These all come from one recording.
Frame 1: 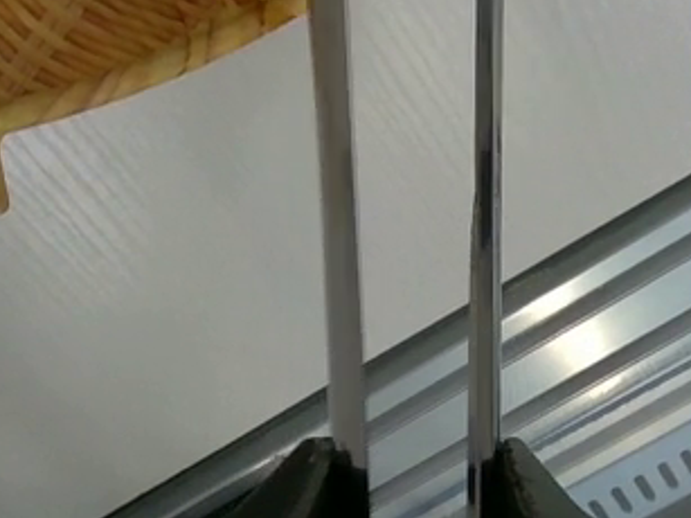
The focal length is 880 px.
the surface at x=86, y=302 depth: 12 in.
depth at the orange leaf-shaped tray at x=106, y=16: 9 in.
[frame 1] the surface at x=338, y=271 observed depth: 12 in.
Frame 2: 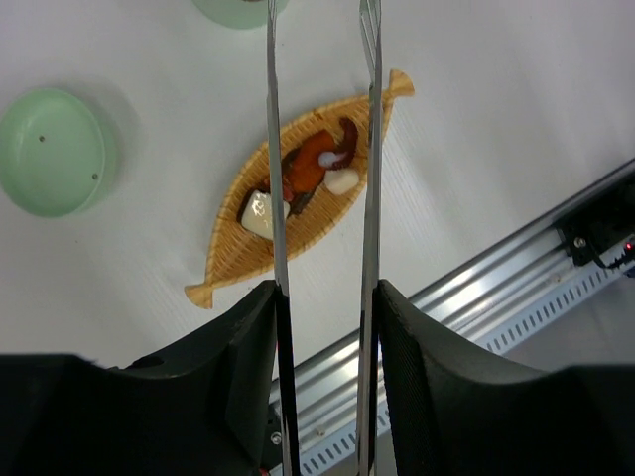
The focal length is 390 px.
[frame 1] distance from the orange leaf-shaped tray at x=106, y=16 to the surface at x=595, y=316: 8 in.
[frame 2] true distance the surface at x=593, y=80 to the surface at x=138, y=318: 23 in.
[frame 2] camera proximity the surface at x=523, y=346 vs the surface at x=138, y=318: The surface at x=138, y=318.
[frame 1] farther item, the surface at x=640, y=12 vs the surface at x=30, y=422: The surface at x=30, y=422.
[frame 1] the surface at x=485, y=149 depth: 11 in.
